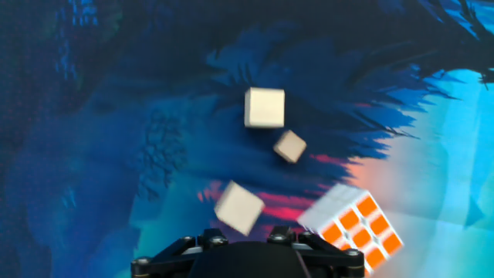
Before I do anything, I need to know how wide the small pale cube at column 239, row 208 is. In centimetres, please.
3.6
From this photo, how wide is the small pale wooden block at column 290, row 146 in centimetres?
2.3
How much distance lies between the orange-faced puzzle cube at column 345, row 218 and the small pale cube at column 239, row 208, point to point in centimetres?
8.7
